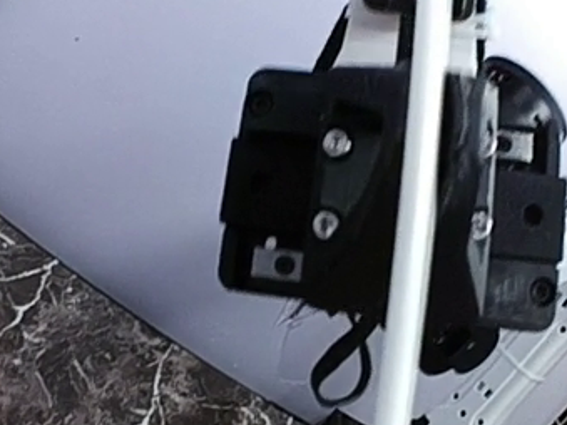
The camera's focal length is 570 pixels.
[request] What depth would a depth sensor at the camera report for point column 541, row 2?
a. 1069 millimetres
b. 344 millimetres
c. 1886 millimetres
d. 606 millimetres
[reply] d. 606 millimetres
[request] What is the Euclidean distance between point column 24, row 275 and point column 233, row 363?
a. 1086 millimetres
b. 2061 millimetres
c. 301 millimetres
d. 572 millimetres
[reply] c. 301 millimetres
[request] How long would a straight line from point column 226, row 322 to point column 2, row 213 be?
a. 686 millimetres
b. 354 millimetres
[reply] b. 354 millimetres
